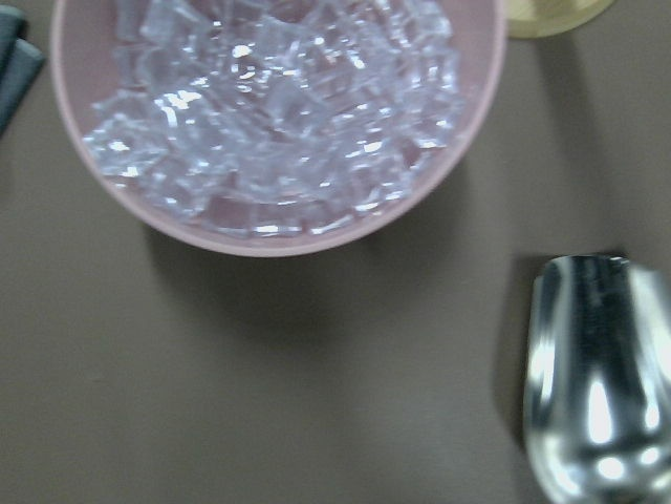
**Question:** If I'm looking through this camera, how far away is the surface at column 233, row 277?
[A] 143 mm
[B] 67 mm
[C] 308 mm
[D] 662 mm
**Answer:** [C] 308 mm

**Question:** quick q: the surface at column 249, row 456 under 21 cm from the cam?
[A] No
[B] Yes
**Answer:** [A] No

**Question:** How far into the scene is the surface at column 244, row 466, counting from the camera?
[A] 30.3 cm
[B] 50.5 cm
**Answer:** [A] 30.3 cm

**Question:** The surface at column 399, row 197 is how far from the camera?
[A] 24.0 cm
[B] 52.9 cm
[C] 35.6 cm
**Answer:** [A] 24.0 cm

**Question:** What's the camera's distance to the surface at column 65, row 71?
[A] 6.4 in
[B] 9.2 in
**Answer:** [B] 9.2 in

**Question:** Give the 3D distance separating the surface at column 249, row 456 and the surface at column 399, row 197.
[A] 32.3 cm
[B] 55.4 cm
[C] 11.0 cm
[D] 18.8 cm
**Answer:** [D] 18.8 cm

